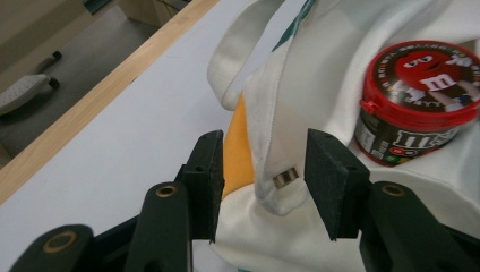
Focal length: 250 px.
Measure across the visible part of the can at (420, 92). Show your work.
Actual span: about 8.0 cm
Edges: (410, 159), (429, 41)
Span in pixels = sqrt((429 - 410)^2 + (159 - 41)^2) = 120 px
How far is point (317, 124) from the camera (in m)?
0.19
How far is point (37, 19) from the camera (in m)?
1.02
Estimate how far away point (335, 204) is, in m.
0.08
